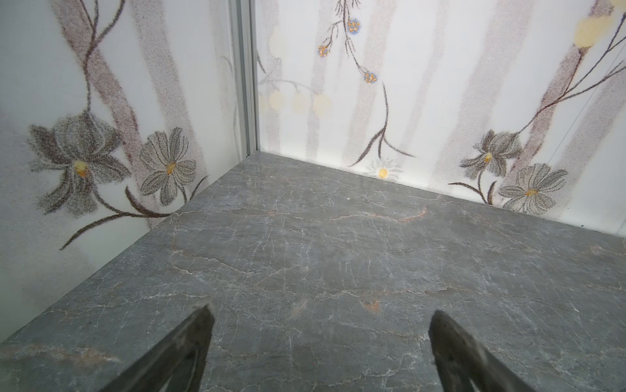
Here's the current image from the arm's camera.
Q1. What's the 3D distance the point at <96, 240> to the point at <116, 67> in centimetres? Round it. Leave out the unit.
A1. 19

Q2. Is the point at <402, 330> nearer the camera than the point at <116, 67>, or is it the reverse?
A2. point at <402, 330>

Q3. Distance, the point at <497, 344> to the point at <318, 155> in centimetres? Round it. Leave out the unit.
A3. 41

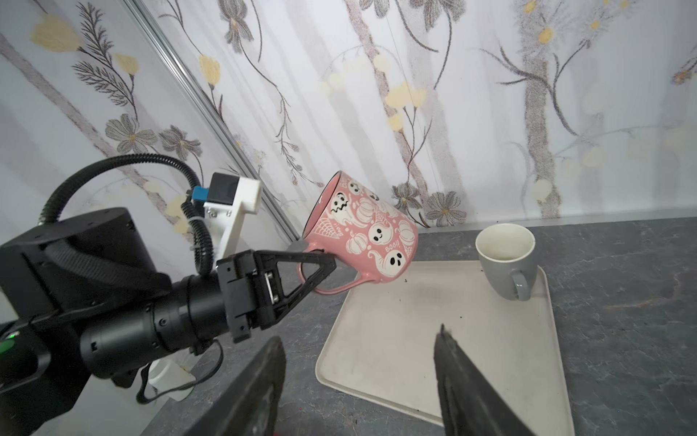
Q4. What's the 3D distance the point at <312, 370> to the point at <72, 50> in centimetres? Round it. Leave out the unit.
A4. 84

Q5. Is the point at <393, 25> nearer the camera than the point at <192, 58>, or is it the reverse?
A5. point at <393, 25>

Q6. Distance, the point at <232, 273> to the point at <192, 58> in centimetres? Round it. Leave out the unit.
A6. 75

